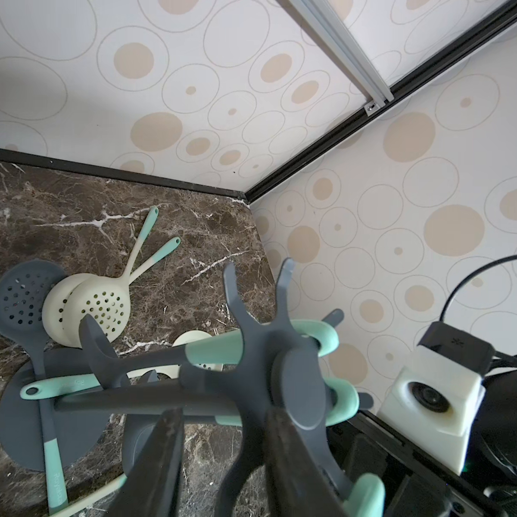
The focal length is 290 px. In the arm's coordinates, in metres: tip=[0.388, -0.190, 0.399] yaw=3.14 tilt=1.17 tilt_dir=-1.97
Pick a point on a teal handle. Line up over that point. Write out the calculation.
Teal handle: at (55, 480)
Going straight down, the gripper lands at: (2, 439)
Error right in the picture ≈ 0.067 m
Error up in the picture ≈ -0.039 m
Picture right, in the arm's axes = (cos(yaw), sin(yaw)) = (cos(3.14), sin(3.14)) = (-1.000, 0.002)
Picture up, in the arm's axes = (-sin(yaw), cos(yaw)) = (-0.002, -1.000)
Move = error right * picture right + error up * picture up = 0.067 * (-1.000, 0.002) + (-0.039) * (-0.002, -1.000) = (-0.067, 0.039) m
Target = tip + move = (0.388, -0.190) + (-0.067, 0.039) = (0.321, -0.151) m
Length of the move = sqrt((-0.067)^2 + 0.039^2) = 0.078 m
Already lined up (within 0.02 m)? 0.078 >= 0.02, so no
